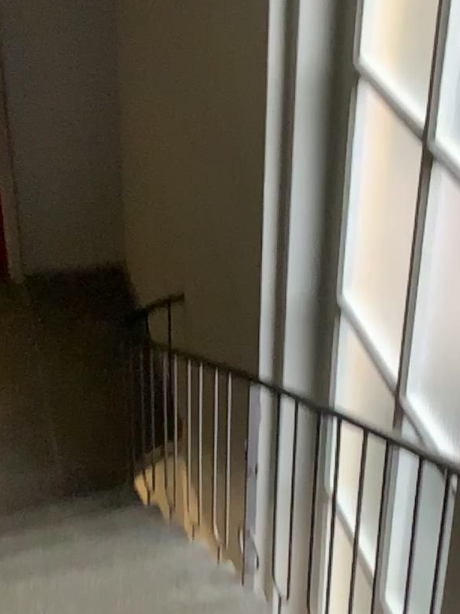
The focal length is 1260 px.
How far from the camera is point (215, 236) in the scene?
4904mm

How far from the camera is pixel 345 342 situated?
464cm

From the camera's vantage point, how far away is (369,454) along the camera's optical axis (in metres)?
3.28

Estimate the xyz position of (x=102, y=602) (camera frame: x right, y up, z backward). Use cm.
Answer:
(-44, -103, -434)

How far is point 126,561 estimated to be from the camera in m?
4.74

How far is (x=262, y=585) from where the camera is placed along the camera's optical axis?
4310 mm

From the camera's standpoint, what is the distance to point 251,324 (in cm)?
484

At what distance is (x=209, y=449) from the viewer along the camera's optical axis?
4.79 m

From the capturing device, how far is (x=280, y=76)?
4401 millimetres

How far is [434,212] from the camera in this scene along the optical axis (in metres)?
3.57
